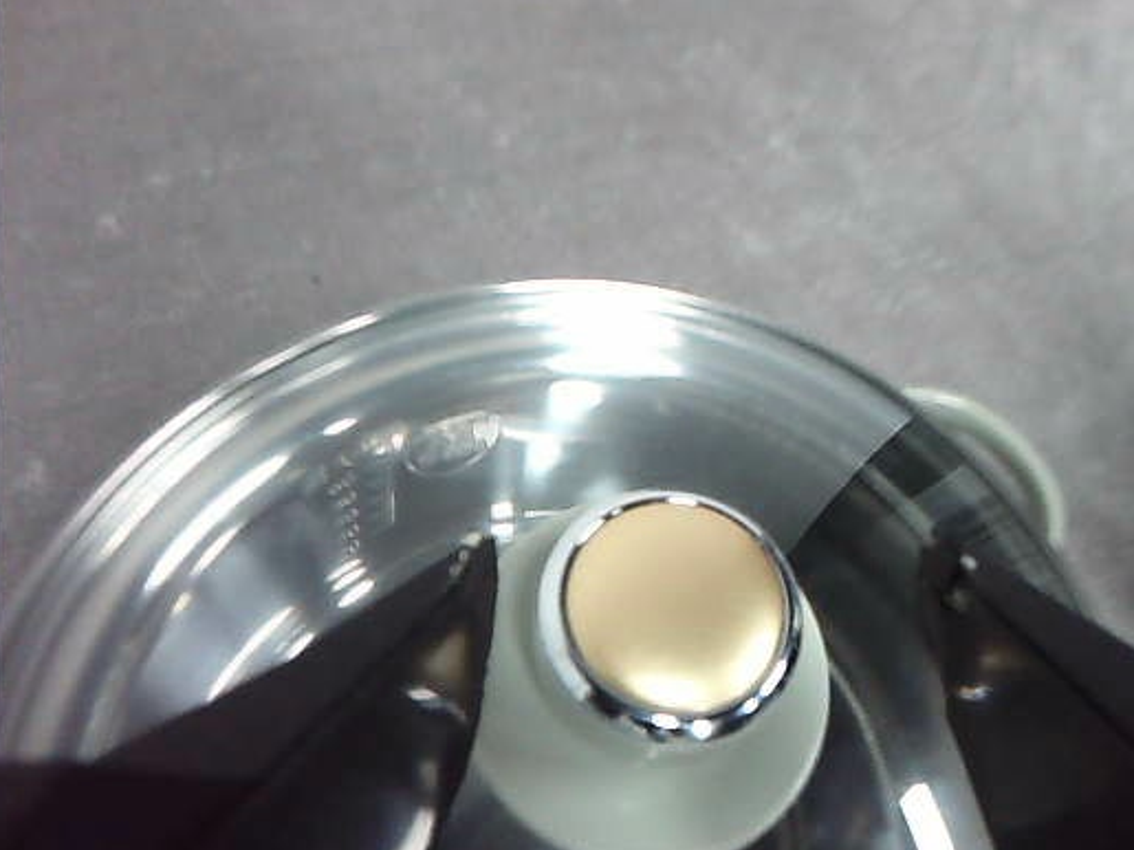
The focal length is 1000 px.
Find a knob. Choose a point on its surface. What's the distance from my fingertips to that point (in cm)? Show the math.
Where the fingertips would meet: at (710, 566), depth: about 13.3 cm
Knob: at (677, 611), depth: about 16.7 cm
Forward = object depth - fingertip depth = 16.7 - 13.3 = 3.4 cm
Right of the fingertips: about -0.6 cm
Down from the fingertips: about 1.4 cm
Distance = sqrt(forward^2 + right^2 + down^2) = sqrt(3.4^2 + (-0.6)^2 + 1.4^2) = 3.7 cm
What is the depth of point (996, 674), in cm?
10.8
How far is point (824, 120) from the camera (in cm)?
59.2
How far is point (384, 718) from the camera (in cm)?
9.6
